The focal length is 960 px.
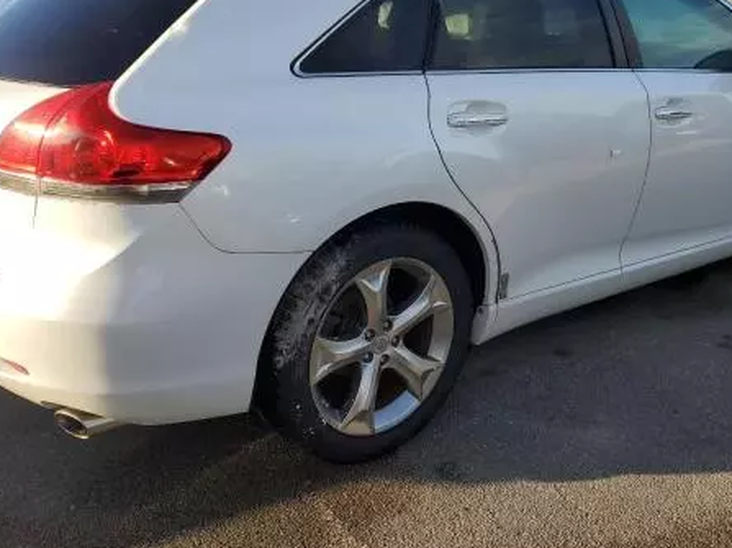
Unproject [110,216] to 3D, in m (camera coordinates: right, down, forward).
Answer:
(-0.64, -0.15, 2.42)

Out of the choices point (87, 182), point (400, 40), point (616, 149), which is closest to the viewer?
point (87, 182)

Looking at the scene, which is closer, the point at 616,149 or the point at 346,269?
the point at 346,269

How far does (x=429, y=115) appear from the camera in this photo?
2.95m

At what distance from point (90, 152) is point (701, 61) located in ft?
8.96

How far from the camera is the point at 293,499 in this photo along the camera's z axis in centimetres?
295

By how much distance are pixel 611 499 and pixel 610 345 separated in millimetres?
1202

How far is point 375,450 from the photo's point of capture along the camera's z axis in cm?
313

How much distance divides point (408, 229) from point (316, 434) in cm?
69

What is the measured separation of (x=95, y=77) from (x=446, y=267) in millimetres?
1243

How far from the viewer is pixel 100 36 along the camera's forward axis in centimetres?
270

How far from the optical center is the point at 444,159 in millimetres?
2983

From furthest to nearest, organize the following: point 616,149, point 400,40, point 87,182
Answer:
point 616,149 > point 400,40 > point 87,182

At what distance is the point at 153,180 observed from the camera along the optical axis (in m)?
2.43

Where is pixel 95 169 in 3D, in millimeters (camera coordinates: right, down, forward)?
(-680, -264, 2414)

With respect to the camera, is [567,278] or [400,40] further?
[567,278]

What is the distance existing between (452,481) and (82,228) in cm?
140

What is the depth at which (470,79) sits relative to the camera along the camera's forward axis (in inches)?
122

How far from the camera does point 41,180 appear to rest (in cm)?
247

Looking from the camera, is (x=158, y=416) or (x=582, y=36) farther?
(x=582, y=36)

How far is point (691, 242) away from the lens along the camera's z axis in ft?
13.7

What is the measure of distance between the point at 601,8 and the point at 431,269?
135 centimetres

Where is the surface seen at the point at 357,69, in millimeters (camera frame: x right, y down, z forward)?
(-25, -614, 2848)
